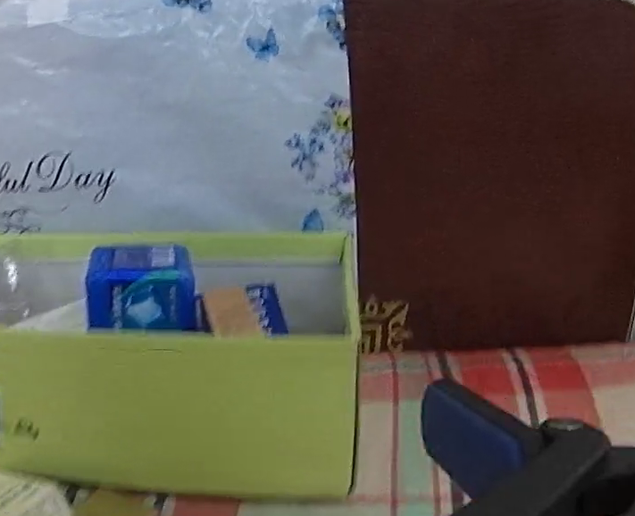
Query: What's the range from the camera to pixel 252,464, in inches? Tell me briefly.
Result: The camera sees pixel 252,464 at a depth of 11.9 in.
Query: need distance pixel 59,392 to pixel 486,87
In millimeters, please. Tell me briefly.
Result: Straight-line distance, pixel 59,392 to pixel 486,87: 299 mm.
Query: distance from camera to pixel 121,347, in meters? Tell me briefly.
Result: Seen from the camera, pixel 121,347 lies at a depth of 0.282 m.
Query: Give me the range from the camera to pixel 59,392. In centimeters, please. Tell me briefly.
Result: The distance between the lens and pixel 59,392 is 29.2 cm.
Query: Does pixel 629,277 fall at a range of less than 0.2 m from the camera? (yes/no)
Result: No.
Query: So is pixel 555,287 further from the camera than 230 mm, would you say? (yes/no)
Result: Yes.
